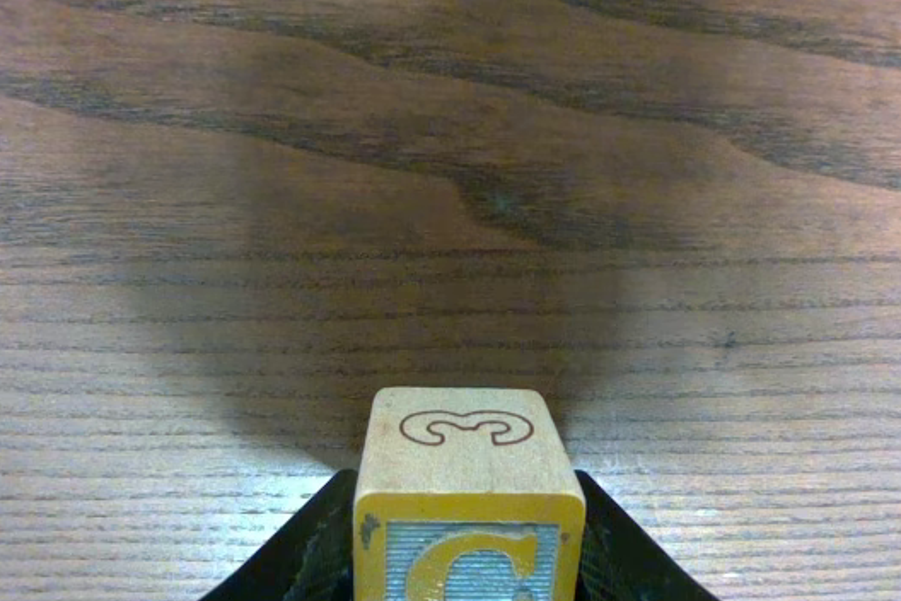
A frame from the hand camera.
Lining the jaws up with the block at [470, 499] requires a translation of 0.003 meters to the right and 0.019 meters up.
